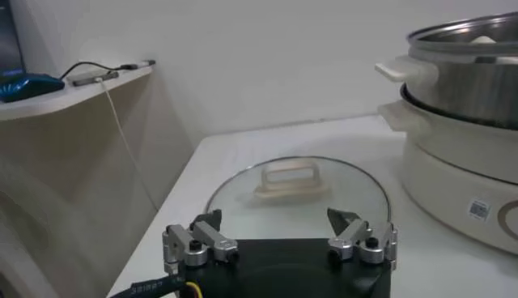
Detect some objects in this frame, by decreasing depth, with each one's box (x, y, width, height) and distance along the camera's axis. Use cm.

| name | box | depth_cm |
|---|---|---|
| blue computer mouse | [0, 74, 65, 28] | 44.3 |
| glass pot lid | [206, 156, 184, 83] | 43.6 |
| white shelf | [0, 66, 152, 55] | 39.5 |
| white electric cooker | [380, 100, 138, 153] | 28.5 |
| stainless steel steamer pot | [376, 12, 142, 118] | 24.4 |

